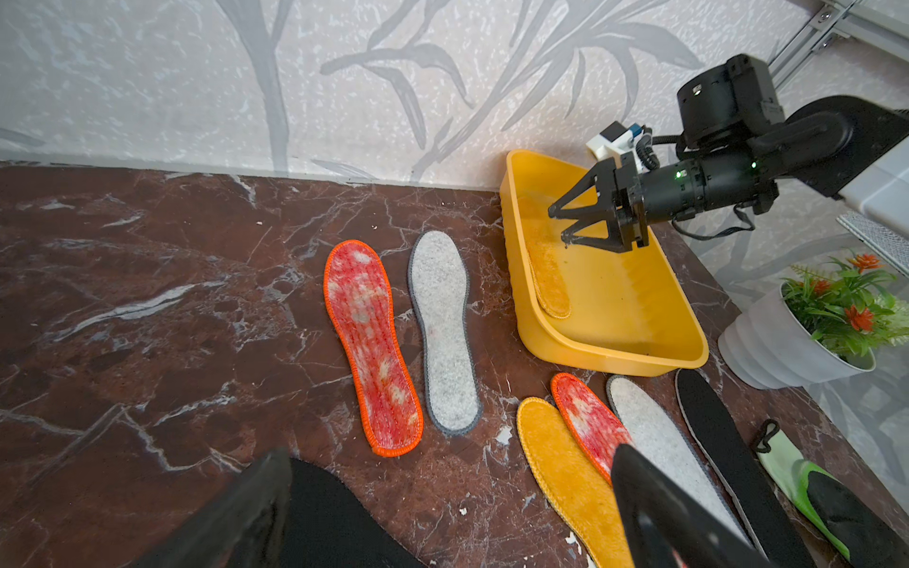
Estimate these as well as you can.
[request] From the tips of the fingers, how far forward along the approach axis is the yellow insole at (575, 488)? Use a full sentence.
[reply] For the fingertips to be even with the yellow insole at (575, 488), the arm must advance 13.2 cm.
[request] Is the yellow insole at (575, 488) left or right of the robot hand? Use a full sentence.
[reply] With the gripper as reference, the yellow insole at (575, 488) sits to the right.
